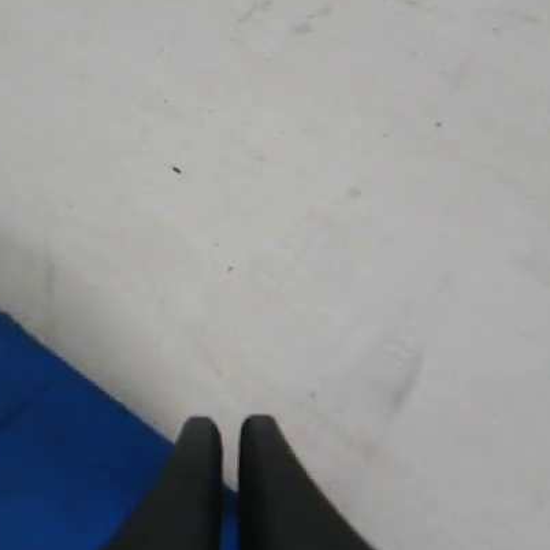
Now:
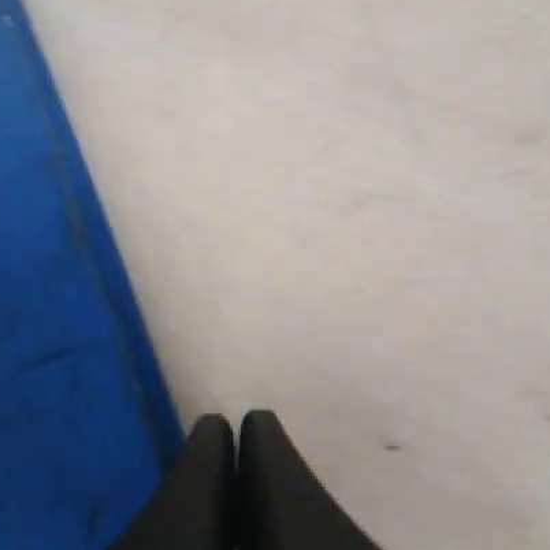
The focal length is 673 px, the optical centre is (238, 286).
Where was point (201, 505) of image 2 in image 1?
on the gripper
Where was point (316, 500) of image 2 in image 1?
on the gripper
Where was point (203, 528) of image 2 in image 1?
on the gripper
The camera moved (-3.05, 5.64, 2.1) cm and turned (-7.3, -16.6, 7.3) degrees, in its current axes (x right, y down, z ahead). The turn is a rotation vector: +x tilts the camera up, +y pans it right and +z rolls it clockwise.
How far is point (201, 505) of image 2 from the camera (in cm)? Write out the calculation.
In image 1: it moves with the camera, so can't triangulate
Depth ≈ 8.6 cm
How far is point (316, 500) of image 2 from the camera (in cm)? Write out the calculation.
In image 1: it moves with the camera, so can't triangulate
Depth ≈ 8.7 cm
